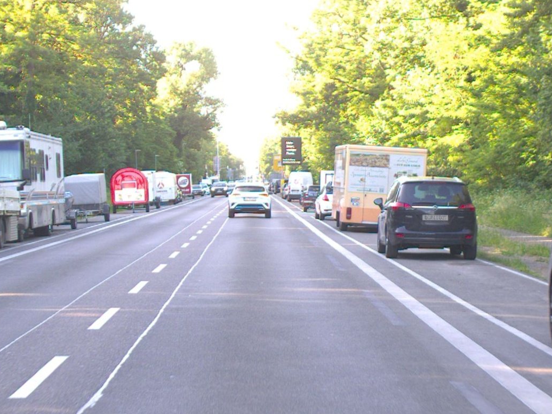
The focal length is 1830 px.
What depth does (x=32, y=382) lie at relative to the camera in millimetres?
13816

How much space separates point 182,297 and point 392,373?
379 inches

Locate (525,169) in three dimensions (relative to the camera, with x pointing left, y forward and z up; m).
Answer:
(-10.28, 75.33, 1.52)

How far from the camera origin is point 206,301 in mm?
23160

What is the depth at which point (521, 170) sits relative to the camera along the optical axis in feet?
247

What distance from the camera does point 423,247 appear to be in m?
37.3

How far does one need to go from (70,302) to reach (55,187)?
1202 inches

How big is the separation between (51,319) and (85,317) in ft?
1.44

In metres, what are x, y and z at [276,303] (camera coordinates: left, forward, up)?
(0.00, 22.63, -1.19)

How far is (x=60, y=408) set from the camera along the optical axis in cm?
1231

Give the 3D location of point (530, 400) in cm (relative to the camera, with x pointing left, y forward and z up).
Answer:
(-179, 1284, -135)

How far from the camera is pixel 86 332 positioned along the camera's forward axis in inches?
721

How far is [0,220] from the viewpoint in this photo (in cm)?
4246

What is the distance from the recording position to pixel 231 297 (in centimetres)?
2381

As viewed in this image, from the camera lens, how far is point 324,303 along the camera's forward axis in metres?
22.7

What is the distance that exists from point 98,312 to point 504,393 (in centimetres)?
847
